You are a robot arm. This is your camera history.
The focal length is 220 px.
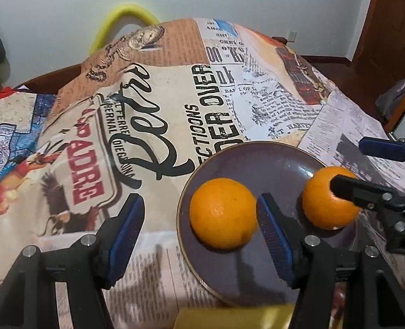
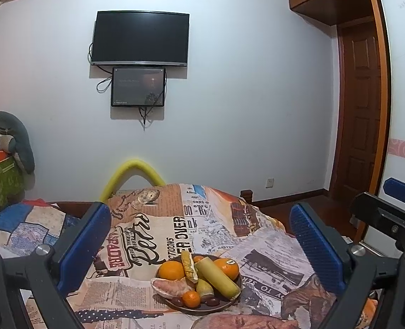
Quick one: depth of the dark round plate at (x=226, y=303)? about 37.8 cm
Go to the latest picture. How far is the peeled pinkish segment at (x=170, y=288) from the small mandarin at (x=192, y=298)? about 5.0 cm
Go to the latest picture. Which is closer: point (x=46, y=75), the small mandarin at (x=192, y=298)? the small mandarin at (x=192, y=298)
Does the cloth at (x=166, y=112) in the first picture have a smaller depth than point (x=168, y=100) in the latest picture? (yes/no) yes
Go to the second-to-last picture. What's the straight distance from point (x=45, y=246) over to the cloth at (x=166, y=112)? about 26.1 cm
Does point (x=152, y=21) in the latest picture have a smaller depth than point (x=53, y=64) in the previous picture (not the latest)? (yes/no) no
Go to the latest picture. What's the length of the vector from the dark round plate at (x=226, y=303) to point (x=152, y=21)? about 169.9 cm
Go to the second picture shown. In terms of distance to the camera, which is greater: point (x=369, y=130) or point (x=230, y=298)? point (x=369, y=130)
